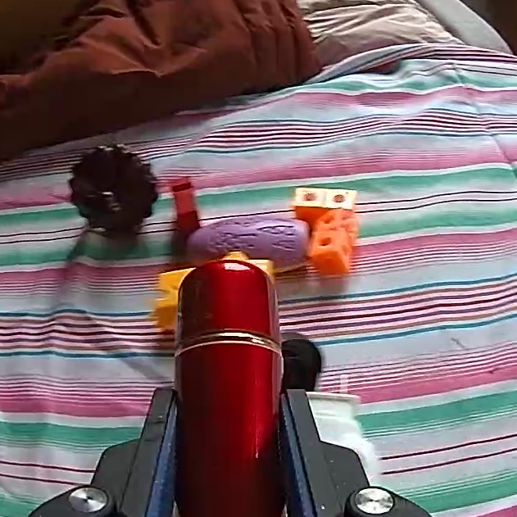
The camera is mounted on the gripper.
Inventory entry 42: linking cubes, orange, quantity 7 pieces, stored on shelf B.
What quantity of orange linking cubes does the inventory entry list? The entry lists 7 pieces.
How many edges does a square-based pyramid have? Eight edges
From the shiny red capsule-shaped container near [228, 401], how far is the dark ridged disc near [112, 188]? 9.6 inches
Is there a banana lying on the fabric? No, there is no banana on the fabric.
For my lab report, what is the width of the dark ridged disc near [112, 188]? 2.5 inches
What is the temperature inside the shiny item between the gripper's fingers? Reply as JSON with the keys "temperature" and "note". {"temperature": null, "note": "The photo can't show how hot or cold it is inside."}
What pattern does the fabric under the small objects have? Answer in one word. Stripes
